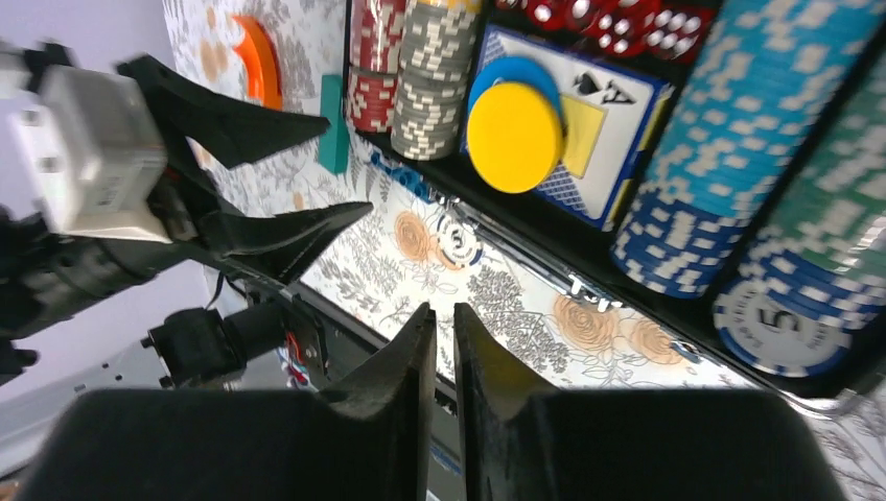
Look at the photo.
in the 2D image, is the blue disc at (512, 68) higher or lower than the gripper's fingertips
Higher

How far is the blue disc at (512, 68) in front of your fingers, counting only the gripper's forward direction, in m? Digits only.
0.113

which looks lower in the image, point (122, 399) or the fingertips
Point (122, 399)

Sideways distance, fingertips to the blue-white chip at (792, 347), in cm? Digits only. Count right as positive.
12.0

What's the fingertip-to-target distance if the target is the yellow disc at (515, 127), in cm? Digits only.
9.8

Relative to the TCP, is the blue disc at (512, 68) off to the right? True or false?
True

